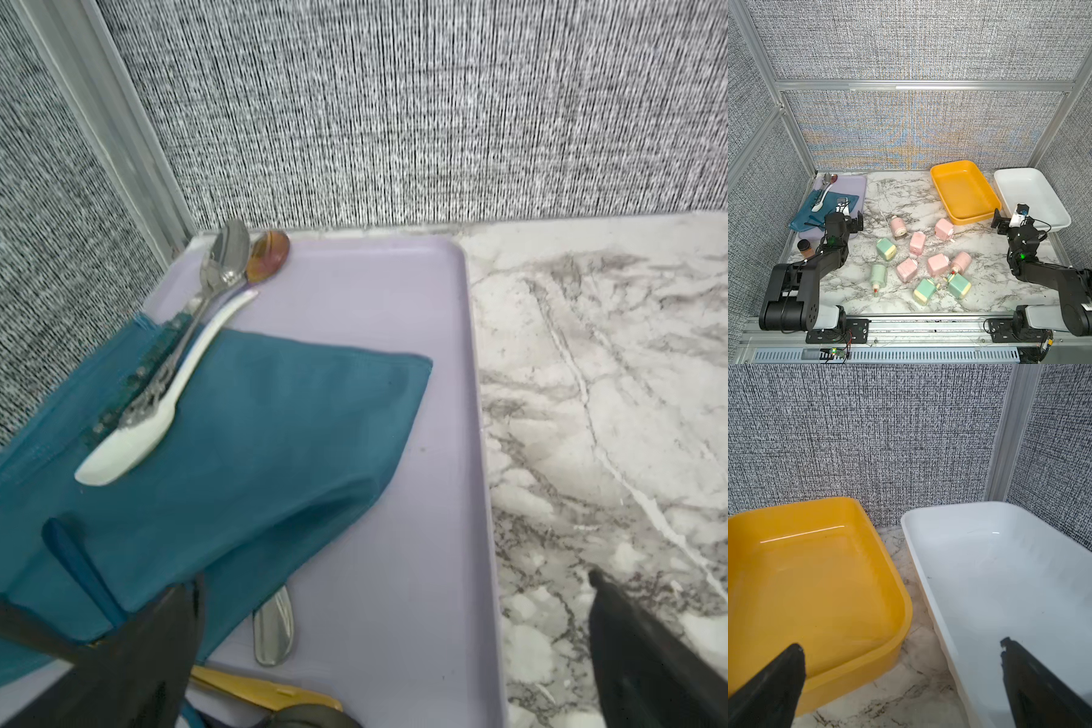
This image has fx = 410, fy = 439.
Straight-line range from the fingertips to the lilac tray at pixel (417, 568): 12 cm.
The along-axis distance from the fingertips to the teal cloth at pixel (259, 442) works out to 14 cm.
